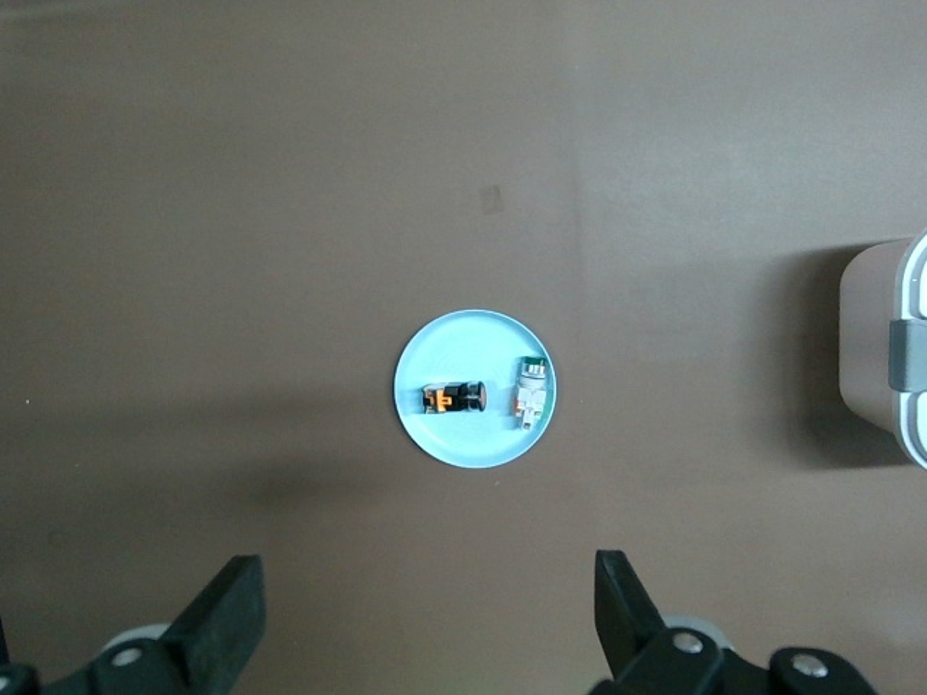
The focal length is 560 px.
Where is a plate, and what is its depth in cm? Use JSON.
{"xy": [471, 343], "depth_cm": 65.0}
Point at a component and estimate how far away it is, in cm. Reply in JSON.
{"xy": [439, 397], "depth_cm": 62.5}
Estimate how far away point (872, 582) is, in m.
0.67
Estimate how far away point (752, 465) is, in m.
0.66
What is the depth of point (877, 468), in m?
0.65
